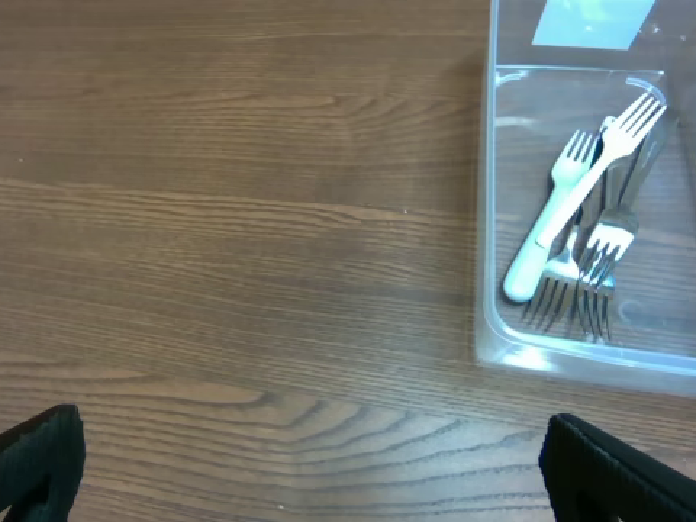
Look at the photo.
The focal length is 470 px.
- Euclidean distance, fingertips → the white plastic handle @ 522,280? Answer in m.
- 0.295 metres
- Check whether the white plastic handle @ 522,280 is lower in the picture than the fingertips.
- no
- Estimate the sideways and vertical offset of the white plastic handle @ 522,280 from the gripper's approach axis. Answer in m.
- 0.153 metres right, then 0.092 metres down
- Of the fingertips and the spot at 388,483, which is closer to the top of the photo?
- the fingertips
